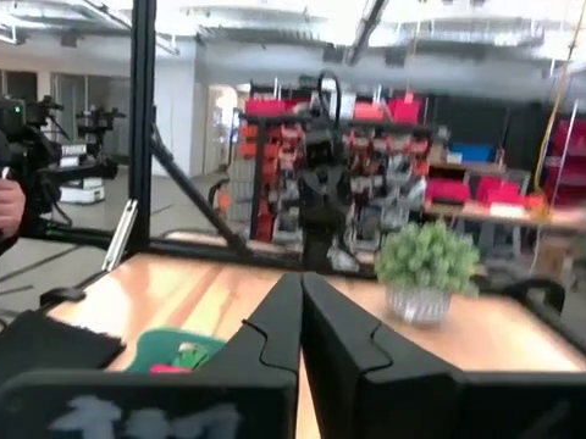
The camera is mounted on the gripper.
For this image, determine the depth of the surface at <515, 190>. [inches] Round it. ~95 inches
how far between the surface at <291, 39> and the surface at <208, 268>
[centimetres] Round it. ~429 centimetres
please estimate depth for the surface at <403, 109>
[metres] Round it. ~2.12 metres
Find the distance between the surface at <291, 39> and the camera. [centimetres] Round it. ~445 centimetres
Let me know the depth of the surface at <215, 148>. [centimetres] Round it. ~473 centimetres
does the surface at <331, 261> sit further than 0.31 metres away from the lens yep
